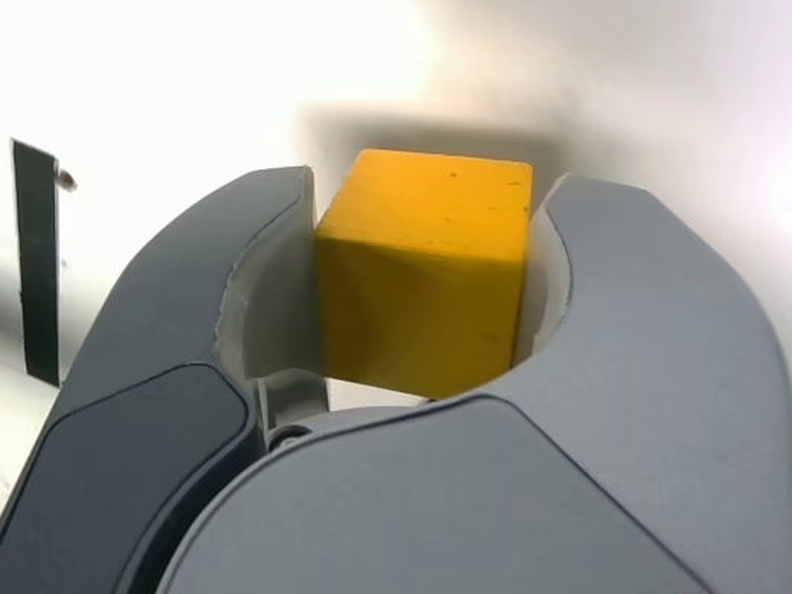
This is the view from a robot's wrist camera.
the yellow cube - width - 3.7 cm
